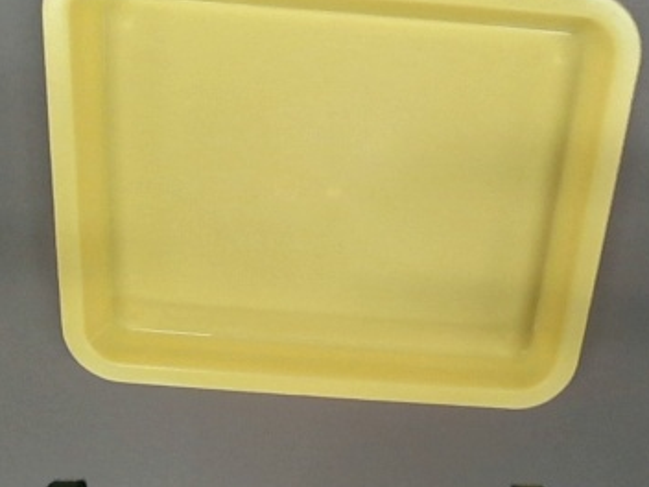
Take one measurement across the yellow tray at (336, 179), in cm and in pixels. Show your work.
Physical size ≈ 33.0 cm
Opposite edges: (52, 161), (609, 201)
Size in the image = √((609 − 52)² + (201 − 161)²) = 558 px
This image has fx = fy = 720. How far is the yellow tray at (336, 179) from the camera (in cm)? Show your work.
Depth = focal length × physical size / size in the image = 720 × 33.0 / 558 = 42.6 cm
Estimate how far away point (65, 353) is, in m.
0.49
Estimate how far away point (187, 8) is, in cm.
41.6
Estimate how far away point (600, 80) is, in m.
0.41
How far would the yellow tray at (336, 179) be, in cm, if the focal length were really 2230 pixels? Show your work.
Depth = focal length × physical size / size in the image = 2230 × 33.0 / 558 = 131.9 cm
